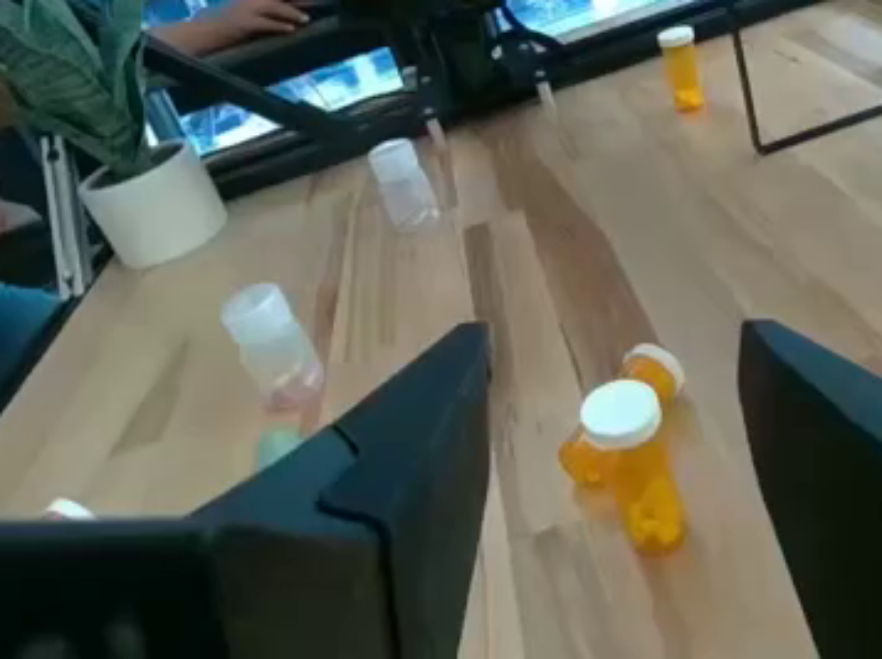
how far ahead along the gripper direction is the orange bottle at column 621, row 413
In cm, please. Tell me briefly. Still 13cm.
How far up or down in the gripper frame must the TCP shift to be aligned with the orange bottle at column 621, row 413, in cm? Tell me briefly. Jog 10cm down.
